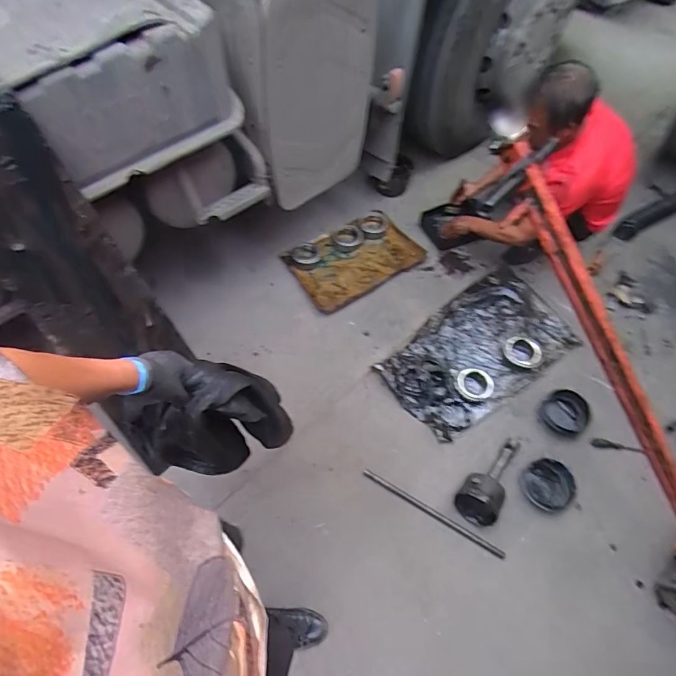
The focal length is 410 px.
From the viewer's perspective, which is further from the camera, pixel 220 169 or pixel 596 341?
pixel 220 169

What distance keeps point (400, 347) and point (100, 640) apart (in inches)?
59.66

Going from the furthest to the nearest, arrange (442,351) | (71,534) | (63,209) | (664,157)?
(664,157), (442,351), (63,209), (71,534)

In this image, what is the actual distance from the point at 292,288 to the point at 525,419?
3.444 feet

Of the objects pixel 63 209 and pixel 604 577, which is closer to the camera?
pixel 63 209

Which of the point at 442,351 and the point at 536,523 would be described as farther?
the point at 442,351

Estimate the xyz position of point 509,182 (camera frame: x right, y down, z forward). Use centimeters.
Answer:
(36.1, -32.5, 89.7)

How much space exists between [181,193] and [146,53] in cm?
36.4

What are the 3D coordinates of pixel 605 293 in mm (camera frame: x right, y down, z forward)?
(1134, -186, 1810)

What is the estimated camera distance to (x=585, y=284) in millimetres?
969

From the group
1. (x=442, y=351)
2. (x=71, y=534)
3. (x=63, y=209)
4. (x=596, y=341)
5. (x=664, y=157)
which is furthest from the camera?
(x=664, y=157)

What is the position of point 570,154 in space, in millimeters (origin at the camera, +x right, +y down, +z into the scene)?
(774, -611, 1435)

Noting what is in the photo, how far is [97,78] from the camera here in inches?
32.47

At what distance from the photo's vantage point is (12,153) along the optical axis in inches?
30.54

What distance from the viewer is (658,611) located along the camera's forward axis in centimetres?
123.1

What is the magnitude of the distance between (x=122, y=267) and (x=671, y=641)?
1.827m

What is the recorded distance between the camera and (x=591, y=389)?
1.553m

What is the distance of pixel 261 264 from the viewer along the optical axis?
189.6 cm

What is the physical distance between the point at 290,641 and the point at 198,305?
3.780ft

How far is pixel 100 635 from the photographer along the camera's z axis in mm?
178

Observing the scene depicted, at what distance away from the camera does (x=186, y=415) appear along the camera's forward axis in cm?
74.4

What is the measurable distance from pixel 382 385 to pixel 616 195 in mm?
1093

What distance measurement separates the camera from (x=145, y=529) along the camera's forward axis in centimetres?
23.4
